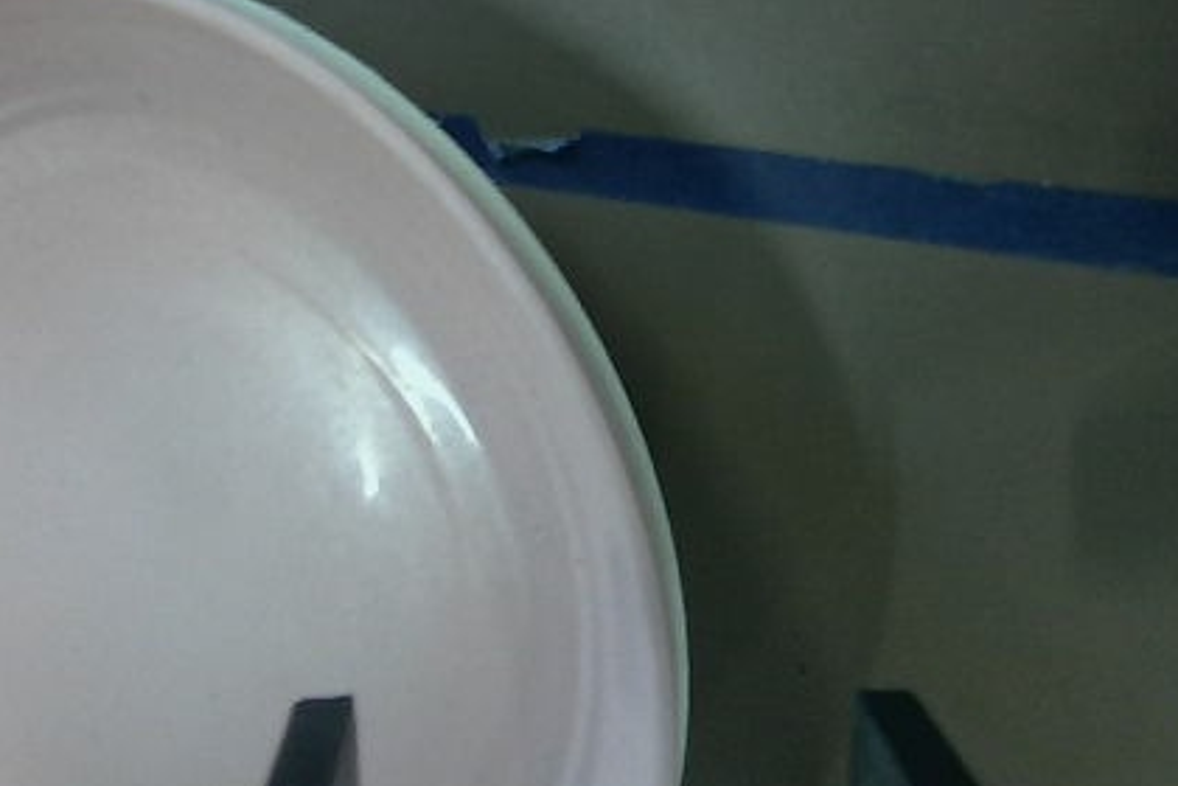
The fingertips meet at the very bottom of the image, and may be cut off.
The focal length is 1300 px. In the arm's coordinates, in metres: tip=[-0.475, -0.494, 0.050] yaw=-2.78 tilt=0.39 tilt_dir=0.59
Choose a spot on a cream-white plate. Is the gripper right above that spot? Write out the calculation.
Cream-white plate: at (119, 400)
Where the gripper would land: (660, 656)
Gap right in the picture ≈ -0.107 m
Gap up in the picture ≈ 0.023 m
Picture right, in the arm's axes = (cos(yaw), sin(yaw)) = (cos(-2.78), sin(-2.78)) = (-0.935, -0.354)
Picture up, in the arm's axes = (-sin(yaw), cos(yaw)) = (0.354, -0.935)
Move = gap right × picture right + gap up × picture up = -0.107 × (-0.935, -0.354) + 0.023 × (0.354, -0.935) = (0.108, 0.016) m
Goal = tip + move = (-0.475, -0.494) + (0.108, 0.016) = (-0.367, -0.478) m
Length of the move = √(0.108² + 0.016²) = 0.109 m
Lined up (within 0.02 m)? 0.109 ≥ 0.02, so no
